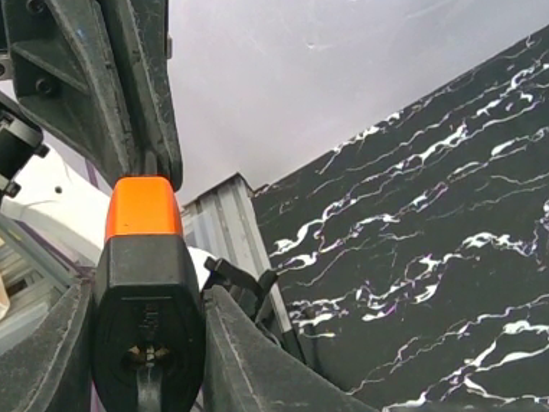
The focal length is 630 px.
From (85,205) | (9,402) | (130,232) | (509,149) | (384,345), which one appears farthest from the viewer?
(509,149)

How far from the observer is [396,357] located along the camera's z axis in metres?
0.610

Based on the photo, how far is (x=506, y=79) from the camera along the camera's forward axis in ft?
2.617

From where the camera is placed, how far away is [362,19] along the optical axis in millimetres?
807

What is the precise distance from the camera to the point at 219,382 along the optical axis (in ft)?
0.320

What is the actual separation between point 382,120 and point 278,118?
5.26 inches

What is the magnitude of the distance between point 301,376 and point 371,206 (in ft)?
2.209

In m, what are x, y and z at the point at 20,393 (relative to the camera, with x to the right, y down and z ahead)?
(-0.033, 0.025, 0.077)

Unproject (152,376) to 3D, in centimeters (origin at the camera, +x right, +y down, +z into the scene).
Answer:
(-2.4, 3.3, 11.9)

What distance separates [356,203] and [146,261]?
658mm

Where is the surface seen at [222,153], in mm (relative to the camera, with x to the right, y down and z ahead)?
(-76, -74, 883)

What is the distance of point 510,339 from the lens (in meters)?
0.577

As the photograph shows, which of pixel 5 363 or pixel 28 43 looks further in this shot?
pixel 28 43

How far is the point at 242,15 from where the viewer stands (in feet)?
2.519

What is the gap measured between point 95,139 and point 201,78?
2.060ft

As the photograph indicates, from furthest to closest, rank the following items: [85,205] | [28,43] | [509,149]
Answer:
[509,149]
[85,205]
[28,43]

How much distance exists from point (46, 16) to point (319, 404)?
0.574ft

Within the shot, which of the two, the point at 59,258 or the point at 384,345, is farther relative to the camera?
the point at 59,258

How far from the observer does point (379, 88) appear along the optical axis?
86.0cm

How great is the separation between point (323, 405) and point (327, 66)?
2.577 ft

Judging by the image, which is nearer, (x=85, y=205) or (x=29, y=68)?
(x=29, y=68)

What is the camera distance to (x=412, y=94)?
85.3 centimetres

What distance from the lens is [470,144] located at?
75.3 centimetres
